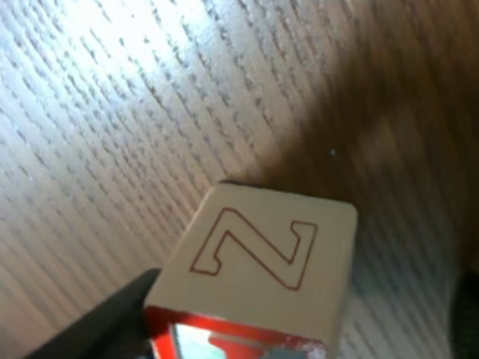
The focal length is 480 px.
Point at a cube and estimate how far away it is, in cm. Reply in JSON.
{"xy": [243, 302], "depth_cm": 7.4}
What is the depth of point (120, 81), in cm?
9.0
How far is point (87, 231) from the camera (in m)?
0.117
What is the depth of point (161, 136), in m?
0.095
